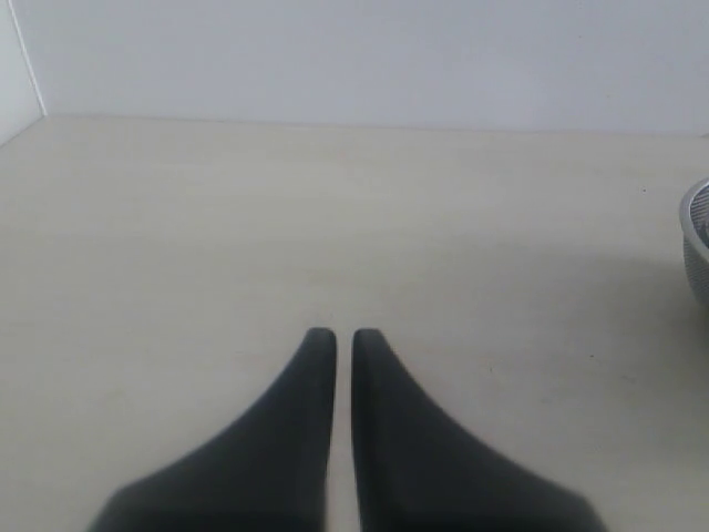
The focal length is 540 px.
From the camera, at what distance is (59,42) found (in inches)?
25.67

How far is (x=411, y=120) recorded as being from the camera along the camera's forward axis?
66.7 cm

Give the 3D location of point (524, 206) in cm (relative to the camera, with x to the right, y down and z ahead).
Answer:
(16.3, -3.3, 51.7)

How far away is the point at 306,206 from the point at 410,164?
140mm

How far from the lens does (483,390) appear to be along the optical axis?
1.098 ft

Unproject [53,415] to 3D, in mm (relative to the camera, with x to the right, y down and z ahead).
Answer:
(-175, 102, 323)

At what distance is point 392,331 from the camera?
0.378 m

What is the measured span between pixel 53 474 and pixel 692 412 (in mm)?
359

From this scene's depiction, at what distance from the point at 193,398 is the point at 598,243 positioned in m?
0.346

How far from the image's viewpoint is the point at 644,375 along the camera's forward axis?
345 millimetres

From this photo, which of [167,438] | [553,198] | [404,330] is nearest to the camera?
[167,438]

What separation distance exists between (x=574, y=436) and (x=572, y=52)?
0.445 meters

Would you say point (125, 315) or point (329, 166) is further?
point (329, 166)

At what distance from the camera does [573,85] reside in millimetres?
622

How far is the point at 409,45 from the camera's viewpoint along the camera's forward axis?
61.5cm

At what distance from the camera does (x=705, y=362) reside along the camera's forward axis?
35.3 centimetres

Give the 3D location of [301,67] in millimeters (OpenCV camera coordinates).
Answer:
(-59, -204, 641)

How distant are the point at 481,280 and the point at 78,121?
0.553 meters

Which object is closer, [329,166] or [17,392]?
[17,392]

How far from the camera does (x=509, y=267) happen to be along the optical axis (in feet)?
1.438

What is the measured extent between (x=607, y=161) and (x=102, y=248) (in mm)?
513

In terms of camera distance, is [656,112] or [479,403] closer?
[479,403]

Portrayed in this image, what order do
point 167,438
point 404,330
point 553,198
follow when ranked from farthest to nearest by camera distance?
1. point 553,198
2. point 404,330
3. point 167,438
